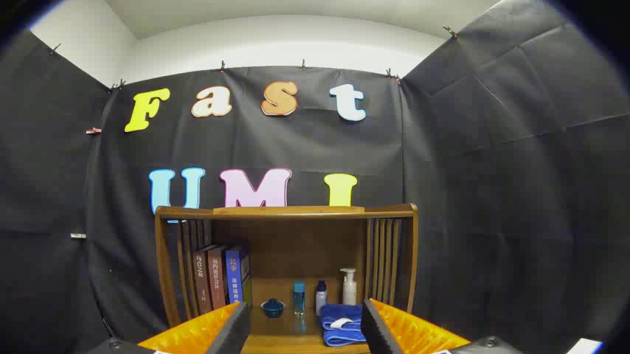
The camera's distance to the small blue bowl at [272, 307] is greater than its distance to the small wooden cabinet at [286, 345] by 15.4 centimetres.
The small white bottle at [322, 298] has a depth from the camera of 59.4 centimetres.
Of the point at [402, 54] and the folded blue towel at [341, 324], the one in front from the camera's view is the folded blue towel at [341, 324].
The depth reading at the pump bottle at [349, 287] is 62.2 centimetres.
